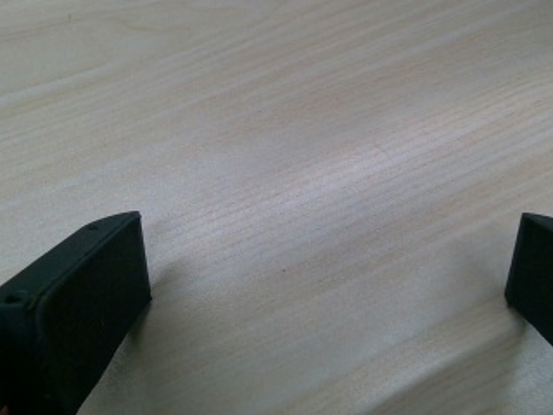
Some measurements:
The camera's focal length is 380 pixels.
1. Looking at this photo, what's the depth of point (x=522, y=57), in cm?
It's 13.3cm away.
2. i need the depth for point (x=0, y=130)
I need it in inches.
Point (x=0, y=130) sits about 5.0in away.
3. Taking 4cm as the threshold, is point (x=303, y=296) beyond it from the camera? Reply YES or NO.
YES
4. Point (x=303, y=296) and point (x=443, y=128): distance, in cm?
They're about 7.2cm apart.
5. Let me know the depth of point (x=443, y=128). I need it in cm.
About 12.1cm from the camera.
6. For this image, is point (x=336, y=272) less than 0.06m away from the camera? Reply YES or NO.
NO
